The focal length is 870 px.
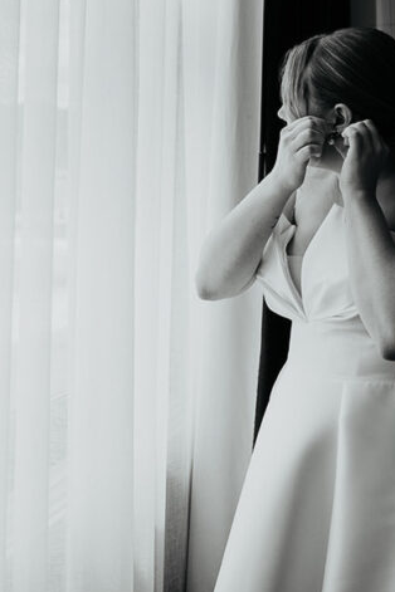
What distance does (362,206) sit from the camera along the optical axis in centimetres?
131

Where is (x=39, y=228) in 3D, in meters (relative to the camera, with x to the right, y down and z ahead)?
(-0.21, -0.09, 1.15)

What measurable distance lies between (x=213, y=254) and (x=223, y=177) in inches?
13.7

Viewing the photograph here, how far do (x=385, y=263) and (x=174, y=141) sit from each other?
1.72 ft

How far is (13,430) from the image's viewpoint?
1186 millimetres

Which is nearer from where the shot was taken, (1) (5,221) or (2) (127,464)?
(1) (5,221)

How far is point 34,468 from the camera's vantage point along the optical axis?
1180 mm

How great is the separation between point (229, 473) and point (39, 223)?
970 millimetres

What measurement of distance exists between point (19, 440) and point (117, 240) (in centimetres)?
35

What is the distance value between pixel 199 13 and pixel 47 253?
30.9 inches

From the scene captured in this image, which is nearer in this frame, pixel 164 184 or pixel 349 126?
pixel 349 126

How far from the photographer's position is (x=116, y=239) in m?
1.35

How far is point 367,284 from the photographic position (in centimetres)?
129

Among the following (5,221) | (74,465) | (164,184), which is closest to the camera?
(5,221)

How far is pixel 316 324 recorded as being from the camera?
146 centimetres

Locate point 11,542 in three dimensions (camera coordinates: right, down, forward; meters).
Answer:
(-0.25, 0.33, 1.20)

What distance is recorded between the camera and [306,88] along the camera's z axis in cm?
140

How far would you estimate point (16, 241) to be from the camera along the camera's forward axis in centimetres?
116

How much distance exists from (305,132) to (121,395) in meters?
0.51

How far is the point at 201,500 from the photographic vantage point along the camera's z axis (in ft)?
6.22

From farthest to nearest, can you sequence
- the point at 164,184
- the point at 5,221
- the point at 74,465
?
the point at 164,184 → the point at 74,465 → the point at 5,221

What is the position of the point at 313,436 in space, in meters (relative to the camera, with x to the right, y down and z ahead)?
(0.19, 0.22, 1.44)
